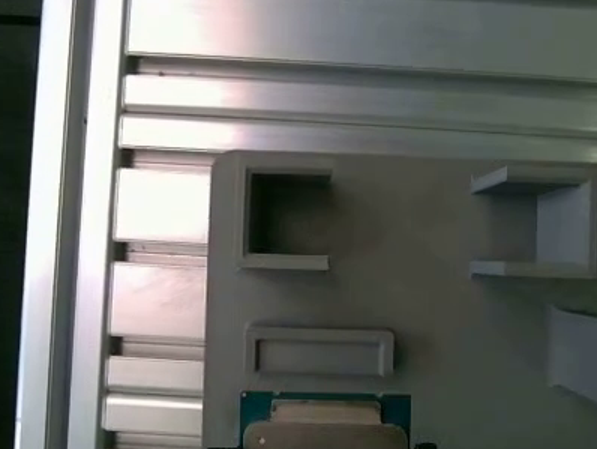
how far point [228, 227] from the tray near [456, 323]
10.2 cm.
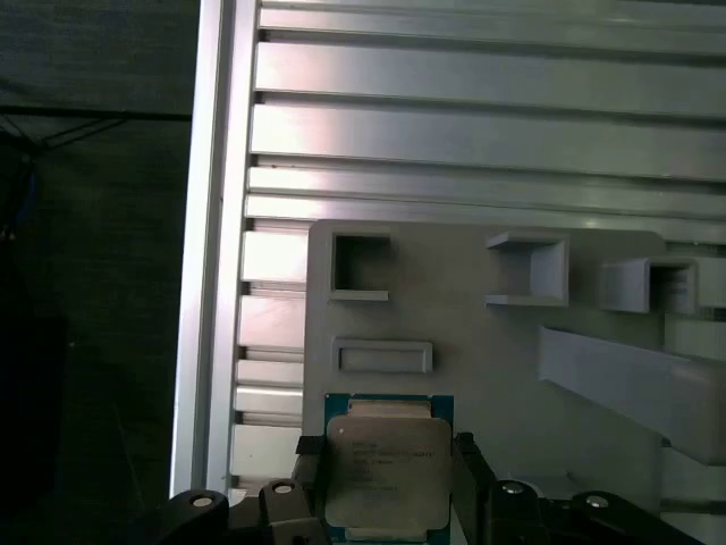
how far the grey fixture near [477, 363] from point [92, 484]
120.2 cm.
